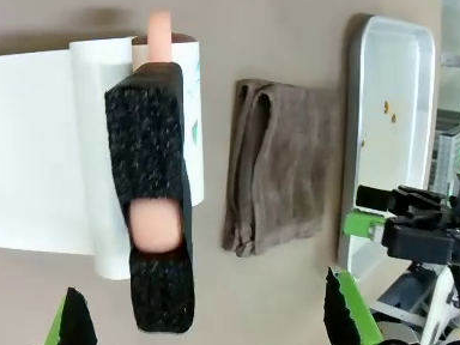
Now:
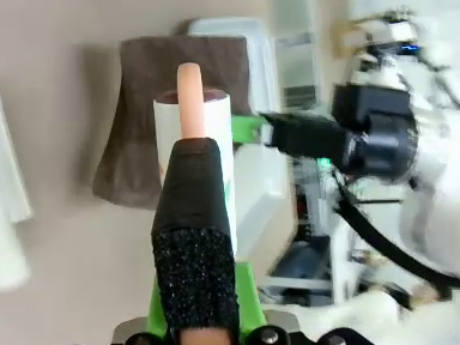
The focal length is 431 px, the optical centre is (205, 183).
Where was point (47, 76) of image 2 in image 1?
[209, 40]
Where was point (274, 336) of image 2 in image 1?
on the gripper
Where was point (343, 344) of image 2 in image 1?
on the gripper
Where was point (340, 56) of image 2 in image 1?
out of view
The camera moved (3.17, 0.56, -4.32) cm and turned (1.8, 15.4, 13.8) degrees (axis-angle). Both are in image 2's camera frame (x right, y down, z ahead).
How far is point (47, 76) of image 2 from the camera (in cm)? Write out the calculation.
Match in image 1: (209, 40)
Lens distortion: too large to triangulate
Depth ≈ 36.0 cm
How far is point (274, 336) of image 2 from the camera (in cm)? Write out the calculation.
Match in image 1: it moves with the camera, so can't triangulate
Depth ≈ 10.5 cm
